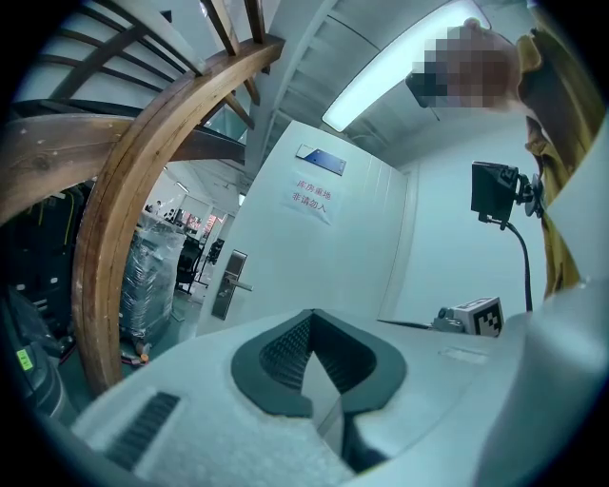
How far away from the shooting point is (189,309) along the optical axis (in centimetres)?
167.3

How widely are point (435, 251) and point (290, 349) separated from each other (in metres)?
0.83

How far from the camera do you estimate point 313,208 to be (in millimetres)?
719

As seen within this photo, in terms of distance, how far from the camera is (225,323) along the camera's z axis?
576mm

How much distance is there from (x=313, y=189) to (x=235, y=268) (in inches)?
21.77

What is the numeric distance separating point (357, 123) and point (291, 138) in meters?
0.81

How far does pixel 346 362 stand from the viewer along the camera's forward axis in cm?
6.8

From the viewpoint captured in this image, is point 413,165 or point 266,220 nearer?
point 266,220

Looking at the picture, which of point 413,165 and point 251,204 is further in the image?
point 413,165

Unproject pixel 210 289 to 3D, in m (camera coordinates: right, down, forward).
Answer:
(-0.448, 0.226, 0.583)

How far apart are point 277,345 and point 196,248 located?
140.03 inches

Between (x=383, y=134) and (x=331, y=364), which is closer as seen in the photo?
(x=331, y=364)

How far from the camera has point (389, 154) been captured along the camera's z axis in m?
1.11

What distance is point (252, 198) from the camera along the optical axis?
678mm

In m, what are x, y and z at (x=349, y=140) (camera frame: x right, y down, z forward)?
(0.402, -0.944, 1.145)

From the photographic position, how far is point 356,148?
81.5 centimetres

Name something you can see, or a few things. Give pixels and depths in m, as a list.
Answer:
- lock plate (230,283): 0.589 m

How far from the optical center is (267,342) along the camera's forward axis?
0.06 metres
